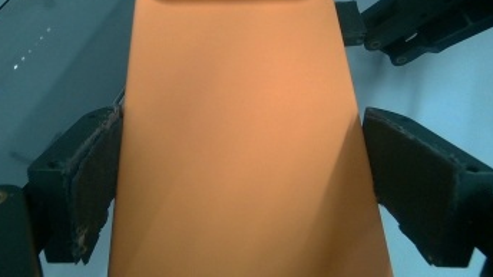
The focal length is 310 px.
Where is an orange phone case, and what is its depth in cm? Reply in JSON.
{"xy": [245, 201], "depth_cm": 7.8}
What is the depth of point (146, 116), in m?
0.087
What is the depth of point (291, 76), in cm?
9.2
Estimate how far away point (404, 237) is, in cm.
15.7
